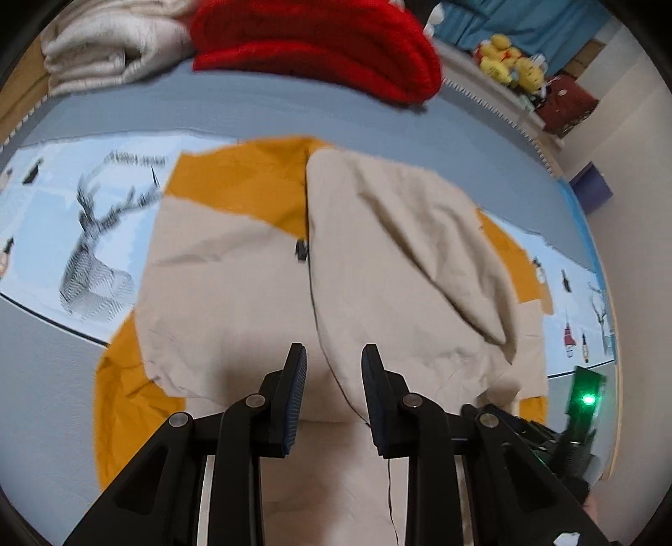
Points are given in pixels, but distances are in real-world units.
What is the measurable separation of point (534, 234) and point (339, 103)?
53.6 centimetres

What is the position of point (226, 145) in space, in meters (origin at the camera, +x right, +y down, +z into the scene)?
(-0.161, -0.208, 0.319)

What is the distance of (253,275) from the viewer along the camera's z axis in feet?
0.791

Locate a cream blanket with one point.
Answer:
(109,46)

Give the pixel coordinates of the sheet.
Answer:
[93, 261]

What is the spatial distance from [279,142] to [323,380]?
0.292 meters

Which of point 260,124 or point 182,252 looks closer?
point 182,252

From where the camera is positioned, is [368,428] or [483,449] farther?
[368,428]

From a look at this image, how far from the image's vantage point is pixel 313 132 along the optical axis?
377mm

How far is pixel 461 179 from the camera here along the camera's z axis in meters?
0.449

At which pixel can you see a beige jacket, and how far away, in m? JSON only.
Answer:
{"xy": [235, 294], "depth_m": 0.230}

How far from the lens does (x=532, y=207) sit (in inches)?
21.08

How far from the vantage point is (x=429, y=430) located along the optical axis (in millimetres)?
64

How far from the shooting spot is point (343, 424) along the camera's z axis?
22.0cm

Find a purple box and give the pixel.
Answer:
(590,189)

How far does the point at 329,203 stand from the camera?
271 millimetres

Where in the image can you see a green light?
[586, 399]

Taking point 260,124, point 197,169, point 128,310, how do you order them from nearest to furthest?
point 128,310 → point 197,169 → point 260,124

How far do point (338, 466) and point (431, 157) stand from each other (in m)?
0.526

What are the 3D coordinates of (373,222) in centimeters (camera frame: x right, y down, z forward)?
(4.4, -7.1, 28.6)

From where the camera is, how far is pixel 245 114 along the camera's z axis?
1.158 feet

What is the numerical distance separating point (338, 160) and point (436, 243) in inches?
5.94
